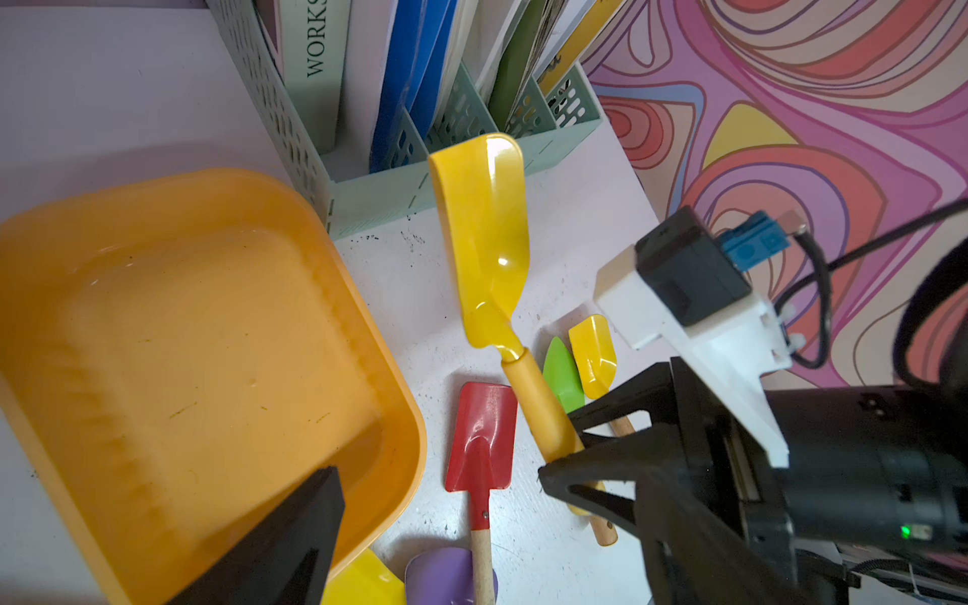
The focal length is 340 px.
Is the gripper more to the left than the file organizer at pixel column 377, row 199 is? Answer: no
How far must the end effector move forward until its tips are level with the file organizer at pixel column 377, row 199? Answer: about 0.217 metres
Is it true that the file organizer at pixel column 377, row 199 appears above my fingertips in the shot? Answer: yes
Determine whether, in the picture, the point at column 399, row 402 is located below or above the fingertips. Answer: above
